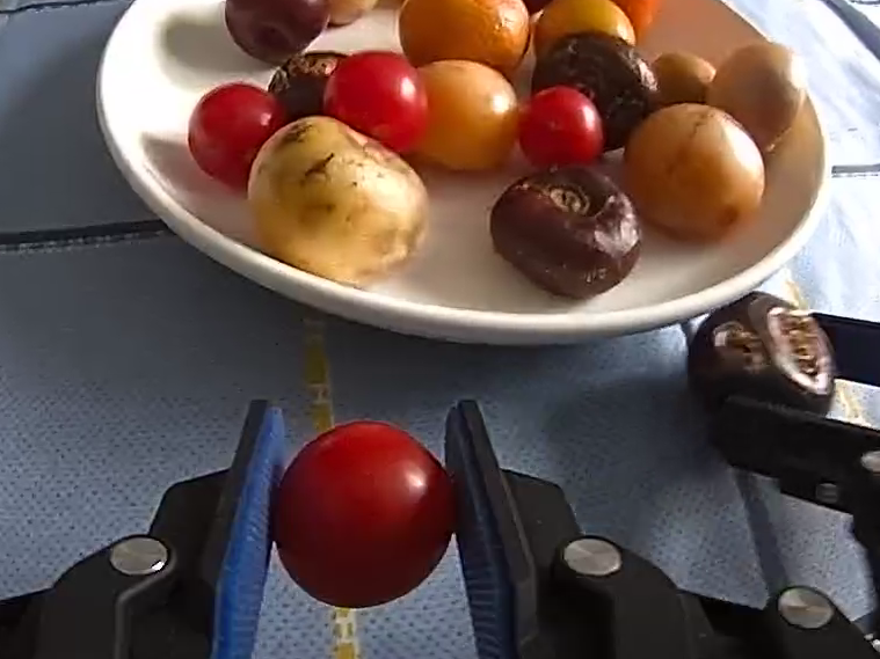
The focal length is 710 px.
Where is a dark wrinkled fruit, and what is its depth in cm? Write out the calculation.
Position in the image: (568, 229)
Endpoints: (518, 180), (620, 281)
Size in pixels = sqrt((620 - 518)**2 + (281 - 180)**2) = 144 px
Physical size ~ 3.9 cm
Distance from the camera = focal length * physical size / size in pixels = 710 * 3.9 / 144 = 19.2 cm
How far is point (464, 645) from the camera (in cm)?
13.7
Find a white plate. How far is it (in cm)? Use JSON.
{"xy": [169, 51], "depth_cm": 25.0}
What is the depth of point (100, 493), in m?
0.159
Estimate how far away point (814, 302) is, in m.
0.204
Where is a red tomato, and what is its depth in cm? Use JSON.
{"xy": [362, 517], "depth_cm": 9.8}
